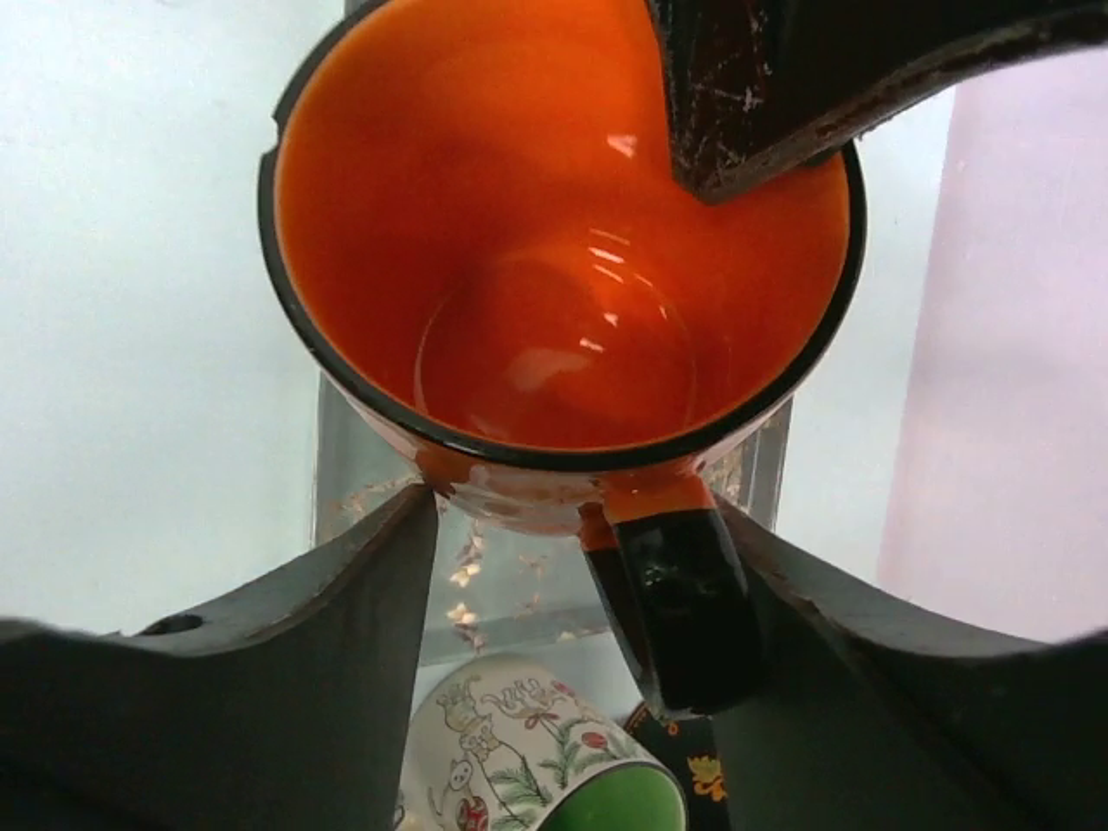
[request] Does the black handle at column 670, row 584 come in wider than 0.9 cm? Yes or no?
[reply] Yes.
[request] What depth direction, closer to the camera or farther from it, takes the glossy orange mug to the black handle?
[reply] Closer.
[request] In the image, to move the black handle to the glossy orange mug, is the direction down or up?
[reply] Up.
